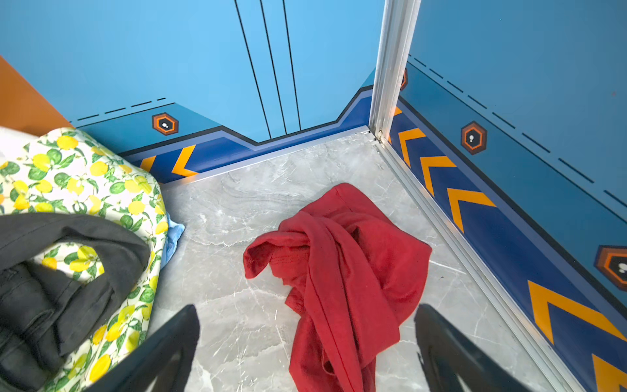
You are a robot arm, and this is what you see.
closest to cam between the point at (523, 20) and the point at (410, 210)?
The point at (523, 20), it seems.
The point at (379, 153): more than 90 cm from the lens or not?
no
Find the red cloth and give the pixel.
(346, 271)
